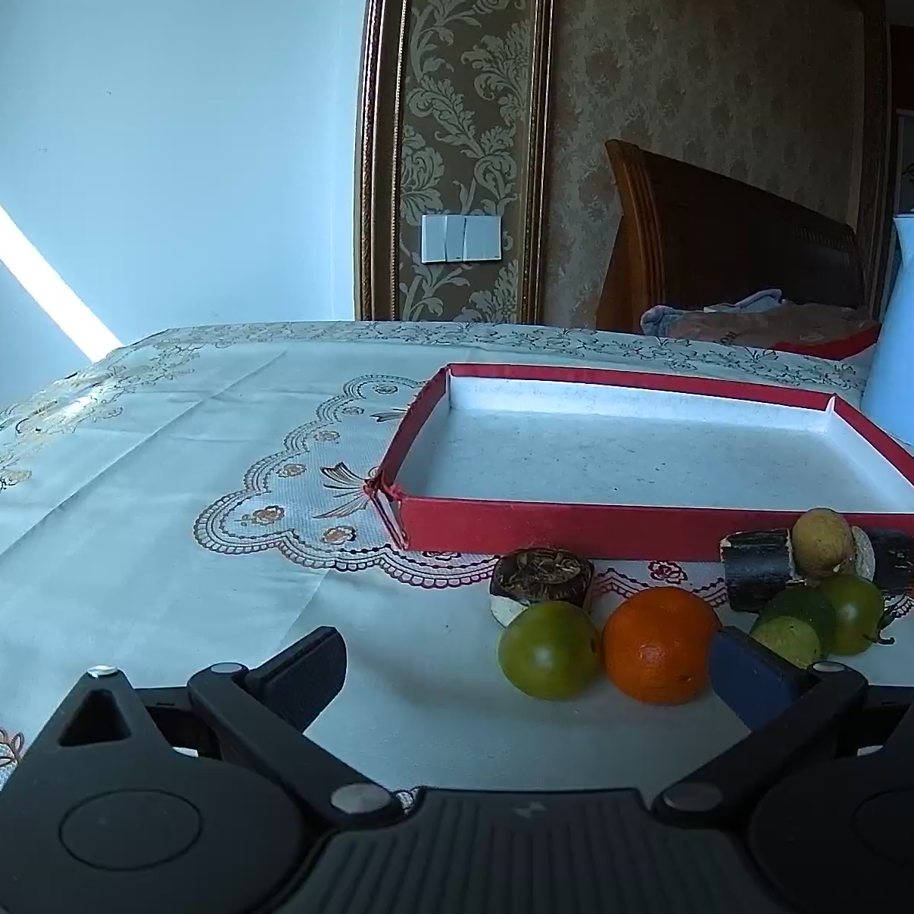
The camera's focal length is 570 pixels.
Query: Is it the orange at (658, 635) or the red-rimmed white tray that's closer to the camera?
Result: orange
Query: Let's figure out how wide the green fruit at (549, 653) is. I need it in centimeters.
Result: 3.4
